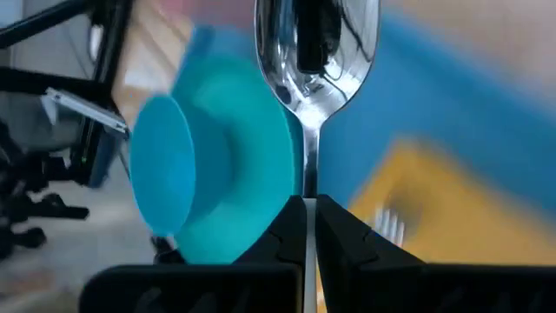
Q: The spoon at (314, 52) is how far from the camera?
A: 9.9 cm
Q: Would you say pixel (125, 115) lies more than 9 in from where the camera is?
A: Yes
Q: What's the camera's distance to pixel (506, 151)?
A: 17.6 cm
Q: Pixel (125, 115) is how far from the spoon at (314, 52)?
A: 59.9 cm
